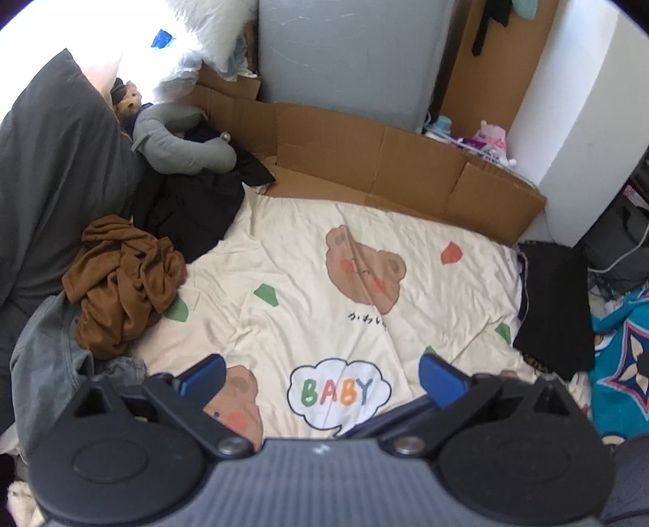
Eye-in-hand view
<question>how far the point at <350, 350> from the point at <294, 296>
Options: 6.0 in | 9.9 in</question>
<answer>6.0 in</answer>
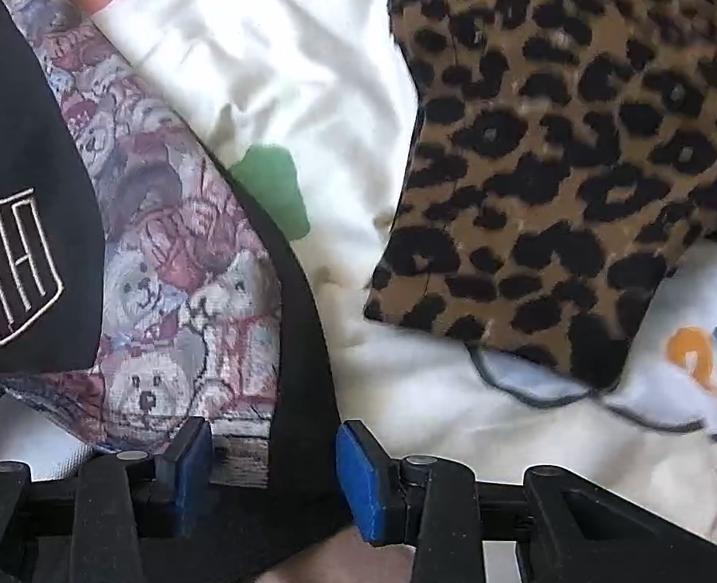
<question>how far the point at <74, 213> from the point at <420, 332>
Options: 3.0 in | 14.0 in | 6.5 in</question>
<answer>6.5 in</answer>
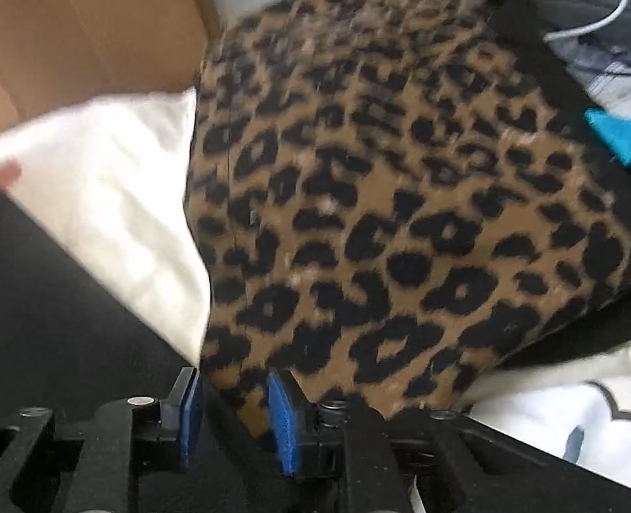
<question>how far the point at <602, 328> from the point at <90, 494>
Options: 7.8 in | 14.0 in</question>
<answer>7.8 in</answer>
